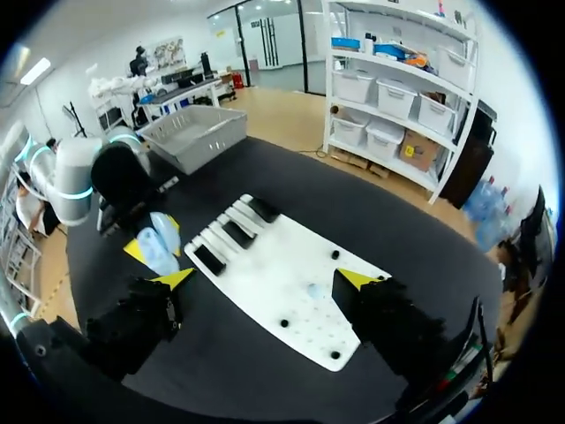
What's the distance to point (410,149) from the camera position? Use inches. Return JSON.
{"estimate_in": 48.3}

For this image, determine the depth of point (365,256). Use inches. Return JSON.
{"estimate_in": 10.0}

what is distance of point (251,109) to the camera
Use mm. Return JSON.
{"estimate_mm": 2739}

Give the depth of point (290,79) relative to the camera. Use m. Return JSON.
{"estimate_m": 3.277}

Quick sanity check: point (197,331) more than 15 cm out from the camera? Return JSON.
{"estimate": true}

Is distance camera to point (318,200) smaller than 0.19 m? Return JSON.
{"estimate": false}

